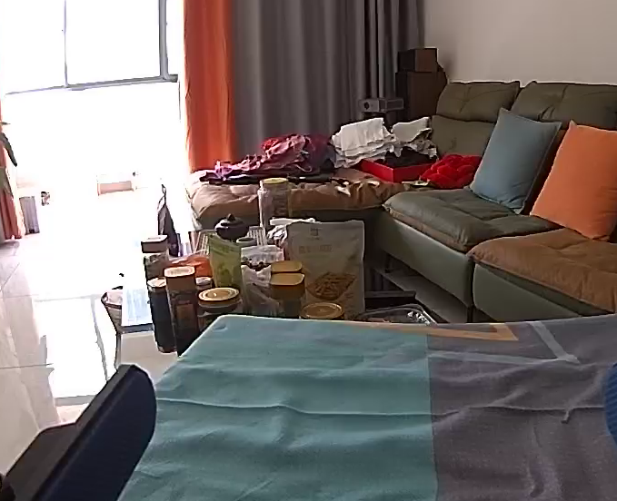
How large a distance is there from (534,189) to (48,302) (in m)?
2.285

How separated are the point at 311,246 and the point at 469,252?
822 millimetres

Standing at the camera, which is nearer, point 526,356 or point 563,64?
point 526,356

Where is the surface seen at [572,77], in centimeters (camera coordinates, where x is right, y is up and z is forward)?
(127.6, 83.7, 241.0)

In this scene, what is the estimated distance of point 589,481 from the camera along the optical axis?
24.4 centimetres

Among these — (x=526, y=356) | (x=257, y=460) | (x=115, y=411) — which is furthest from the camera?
(x=526, y=356)

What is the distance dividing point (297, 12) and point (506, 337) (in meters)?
3.656

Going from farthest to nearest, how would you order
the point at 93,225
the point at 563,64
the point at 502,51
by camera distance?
1. the point at 93,225
2. the point at 502,51
3. the point at 563,64

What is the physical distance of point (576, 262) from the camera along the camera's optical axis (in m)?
1.476

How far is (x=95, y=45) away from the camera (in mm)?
3732

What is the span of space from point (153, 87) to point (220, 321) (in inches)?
152.62

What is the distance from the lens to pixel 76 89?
3784 mm

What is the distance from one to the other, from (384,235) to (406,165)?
57.4 cm

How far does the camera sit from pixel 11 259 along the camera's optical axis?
125.26 inches

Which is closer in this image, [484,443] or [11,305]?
[484,443]

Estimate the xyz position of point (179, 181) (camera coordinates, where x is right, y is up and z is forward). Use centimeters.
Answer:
(-92.4, 47.5, 389.6)

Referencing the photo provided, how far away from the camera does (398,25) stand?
3.831m

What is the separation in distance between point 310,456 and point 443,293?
1904 millimetres

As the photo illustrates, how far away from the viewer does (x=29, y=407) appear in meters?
1.650

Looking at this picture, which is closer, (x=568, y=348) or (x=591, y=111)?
(x=568, y=348)

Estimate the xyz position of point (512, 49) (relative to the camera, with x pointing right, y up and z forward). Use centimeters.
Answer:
(114.5, 114.0, 287.5)

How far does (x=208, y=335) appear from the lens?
0.443m

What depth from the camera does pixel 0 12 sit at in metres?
3.341
